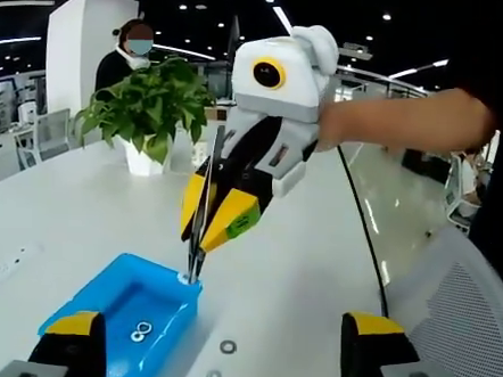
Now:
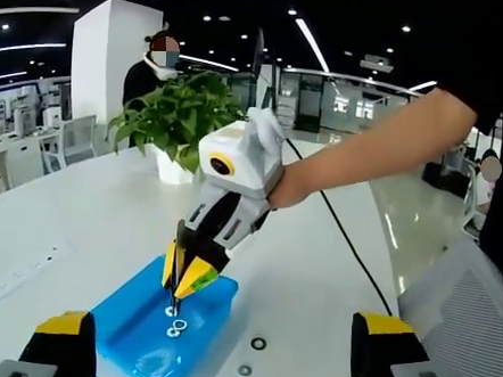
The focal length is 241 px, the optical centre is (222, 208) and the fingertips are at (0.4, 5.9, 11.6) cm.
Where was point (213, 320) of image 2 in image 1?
[175, 325]
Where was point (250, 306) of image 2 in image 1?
[220, 307]
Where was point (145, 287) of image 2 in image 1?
[109, 287]
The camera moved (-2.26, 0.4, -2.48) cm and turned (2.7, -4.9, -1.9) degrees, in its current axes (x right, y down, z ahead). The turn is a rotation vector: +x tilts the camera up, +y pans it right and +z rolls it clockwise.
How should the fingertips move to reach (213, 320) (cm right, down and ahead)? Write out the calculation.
In image 1: (175, 325)
Lens distortion: too large to triangulate
Estimated depth ≈ 24.5 cm
Right of the camera ≈ -1.0 cm
Down from the camera ≈ 12.4 cm
Offset = (right, down, depth) - fingertips = (-1.0, 12.4, 24.5) - (0.4, 5.9, 11.6) = (-1.4, 6.5, 12.9) cm
Between the fingers? no
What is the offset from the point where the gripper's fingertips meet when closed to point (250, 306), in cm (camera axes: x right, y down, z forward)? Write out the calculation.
In image 1: (220, 307)
Lens distortion: too large to triangulate
Estimated depth ≈ 31.6 cm
Right of the camera ≈ 4.0 cm
Down from the camera ≈ 13.8 cm
Offset = (right, down, depth) - fingertips = (4.0, 13.8, 31.6) - (0.4, 5.9, 11.6) = (3.6, 7.9, 20.0) cm
Between the fingers? no
